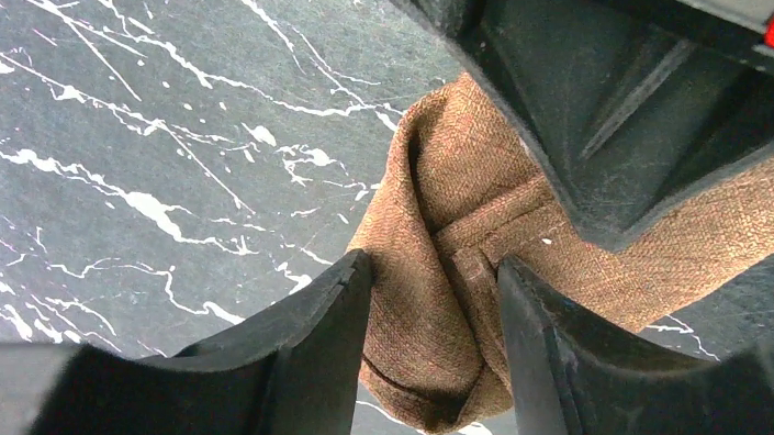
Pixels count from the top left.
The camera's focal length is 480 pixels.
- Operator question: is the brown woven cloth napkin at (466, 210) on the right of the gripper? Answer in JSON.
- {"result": true}
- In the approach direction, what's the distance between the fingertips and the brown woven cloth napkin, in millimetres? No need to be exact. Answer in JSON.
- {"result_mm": 10}
